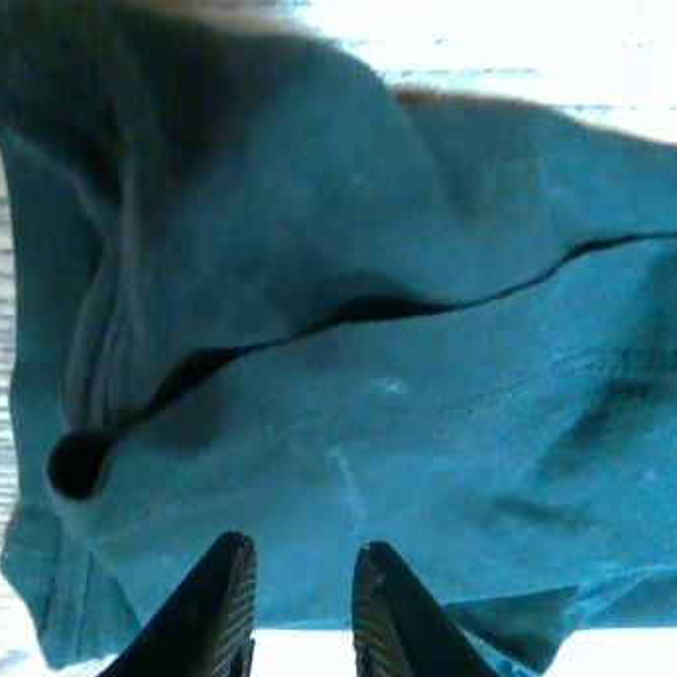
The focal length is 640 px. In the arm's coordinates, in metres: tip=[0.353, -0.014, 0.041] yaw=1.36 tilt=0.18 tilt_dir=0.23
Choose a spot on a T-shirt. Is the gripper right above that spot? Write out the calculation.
T-shirt: pixel (453, 327)
Spot straight below the gripper: (289, 393)
Offset right in the picture ≈ 0.032 m
Offset up in the picture ≈ 0.011 m
Picture right, in the arm's axes = (cos(yaw), sin(yaw)) = (cos(1.36), sin(1.36)) = (0.209, 0.978)
Picture up, in the arm's axes = (-sin(yaw), cos(yaw)) = (-0.978, 0.209)
Move = offset right × picture right + offset up × picture up = 0.032 × (0.209, 0.978) + 0.011 × (-0.978, 0.209) = (-0.004, 0.034) m
Target = tip + move = (0.353, -0.014) + (-0.004, 0.034) = (0.349, 0.020) m
Distance to move = √((-0.004)² + 0.034²) = 0.034 m
Lined up (within 0.02 m)? 0.034 ≥ 0.02, so no
